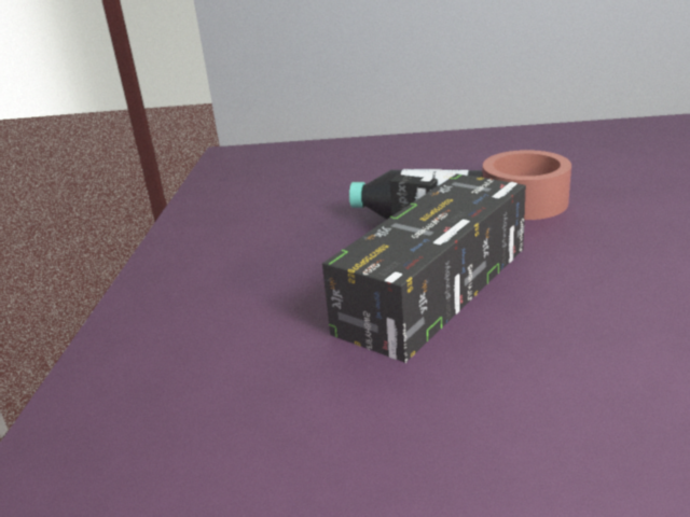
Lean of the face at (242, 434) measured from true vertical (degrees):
90 degrees
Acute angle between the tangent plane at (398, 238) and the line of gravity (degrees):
90 degrees
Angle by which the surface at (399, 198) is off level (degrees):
90 degrees
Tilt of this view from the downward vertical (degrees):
62 degrees
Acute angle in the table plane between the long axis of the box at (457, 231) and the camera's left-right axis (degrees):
53 degrees
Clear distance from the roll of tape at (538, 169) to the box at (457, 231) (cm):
6.5 centimetres
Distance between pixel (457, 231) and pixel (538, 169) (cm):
28.1 centimetres
